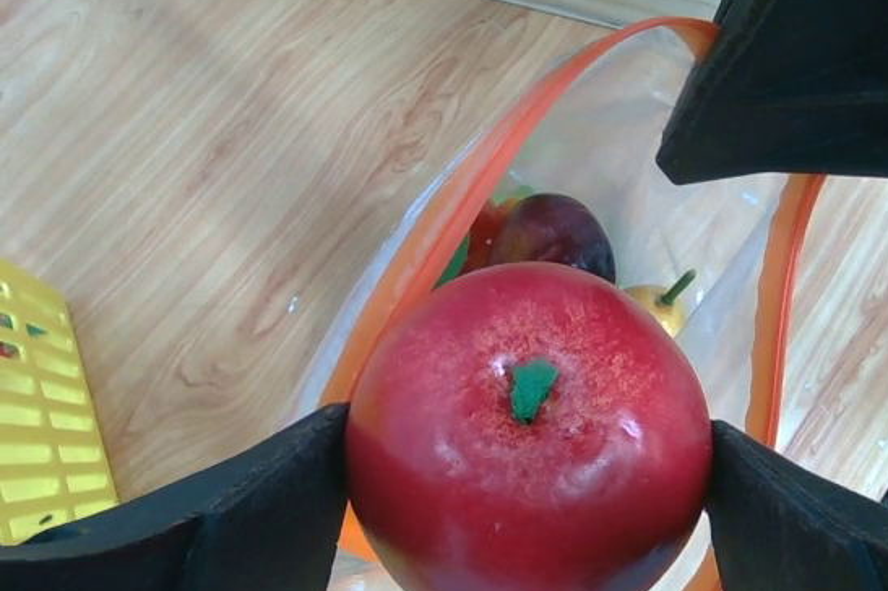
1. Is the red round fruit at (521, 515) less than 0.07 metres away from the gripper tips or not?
yes
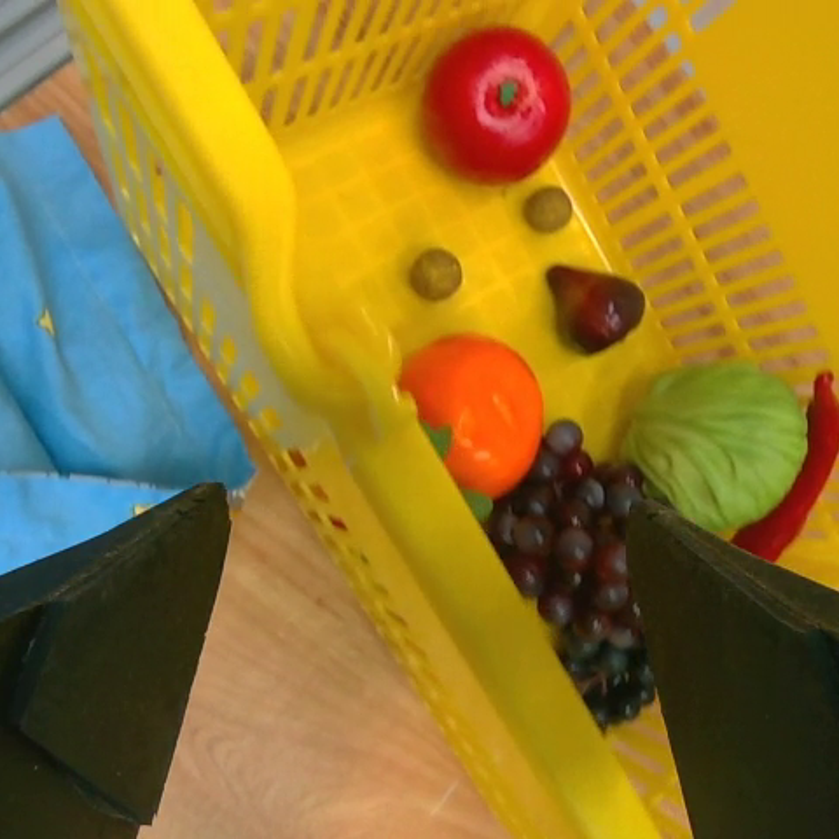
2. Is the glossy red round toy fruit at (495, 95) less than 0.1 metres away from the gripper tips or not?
no
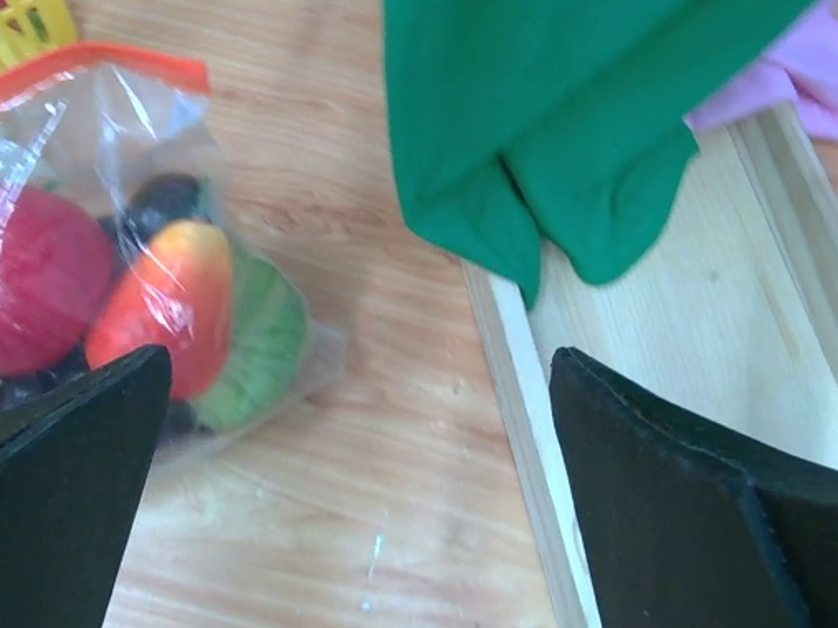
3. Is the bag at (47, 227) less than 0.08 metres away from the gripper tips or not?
no
